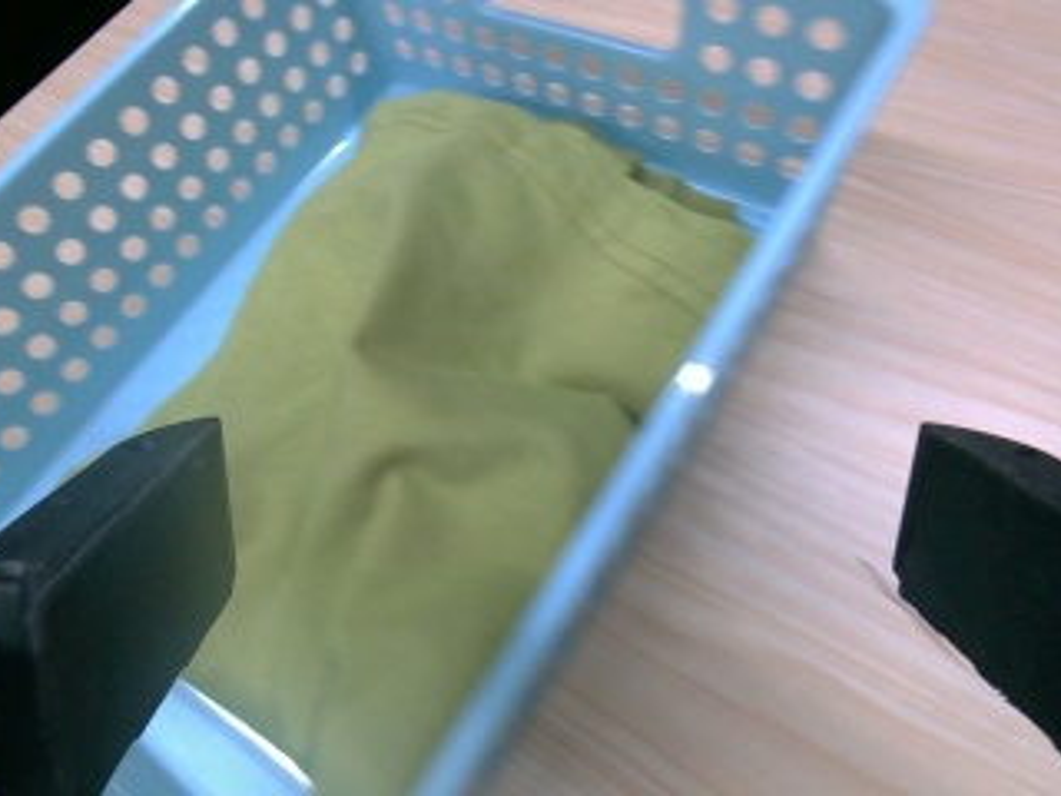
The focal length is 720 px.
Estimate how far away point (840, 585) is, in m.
0.193
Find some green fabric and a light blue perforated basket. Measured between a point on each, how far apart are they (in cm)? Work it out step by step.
Green fabric: at (485, 290), depth ≈ 21.5 cm
Light blue perforated basket: at (8, 356), depth ≈ 23.2 cm
Gap across the image ≈ 15.6 cm
Depth gap = 23.2 − 21.5 = 1.7 cm
Straight-line distance = √(gap across the image² + depth gap²) = √(15.6² + 1.7²) = 15.7 cm
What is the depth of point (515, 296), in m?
0.219
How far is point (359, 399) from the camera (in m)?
0.183
